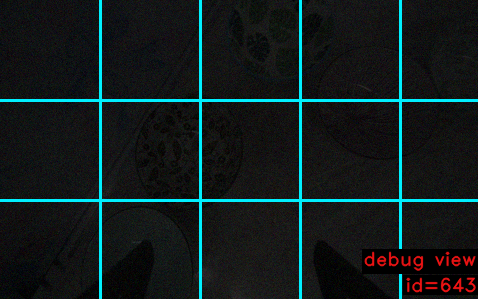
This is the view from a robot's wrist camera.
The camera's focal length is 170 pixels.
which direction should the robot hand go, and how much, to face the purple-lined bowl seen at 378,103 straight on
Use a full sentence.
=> To face the purple-lined bowl seen at 378,103 head-on, the hand should translate 173 mm to the right and 47 mm up.
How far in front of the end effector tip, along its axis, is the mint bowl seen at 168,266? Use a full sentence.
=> The axial distance from the jaws to the mint bowl seen at 168,266 is 69 mm.
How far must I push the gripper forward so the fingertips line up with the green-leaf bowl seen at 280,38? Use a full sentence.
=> Ignoring sideways offset, the green-leaf bowl seen at 280,38 is ahead of the fingertips along the gripper's pointing direction by 217 mm.
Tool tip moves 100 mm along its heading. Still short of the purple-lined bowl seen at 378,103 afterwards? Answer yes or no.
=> Yes.
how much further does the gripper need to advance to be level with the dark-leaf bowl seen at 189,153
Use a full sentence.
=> Ignoring sideways offset, the dark-leaf bowl seen at 189,153 is ahead of the fingertips along the gripper's pointing direction by 138 mm.
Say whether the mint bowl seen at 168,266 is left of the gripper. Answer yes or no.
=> Yes.
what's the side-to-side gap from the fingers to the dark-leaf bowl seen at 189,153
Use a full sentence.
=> The sideways correction needed to align the end effector with the dark-leaf bowl seen at 189,153 is 59 mm to the left.
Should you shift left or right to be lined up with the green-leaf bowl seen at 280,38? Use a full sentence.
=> The green-leaf bowl seen at 280,38 is positioned to the gripper's right.
